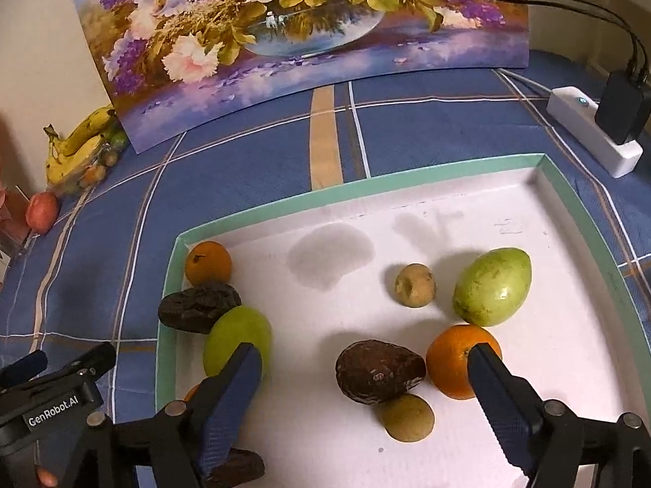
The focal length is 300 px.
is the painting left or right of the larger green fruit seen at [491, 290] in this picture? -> left
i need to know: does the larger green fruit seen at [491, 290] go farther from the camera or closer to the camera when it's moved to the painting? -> farther
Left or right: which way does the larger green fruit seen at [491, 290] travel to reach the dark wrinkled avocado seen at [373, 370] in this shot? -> left
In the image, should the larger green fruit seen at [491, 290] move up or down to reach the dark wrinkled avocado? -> down
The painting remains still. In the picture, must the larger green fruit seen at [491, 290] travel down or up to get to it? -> up
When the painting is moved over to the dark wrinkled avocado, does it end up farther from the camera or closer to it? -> closer
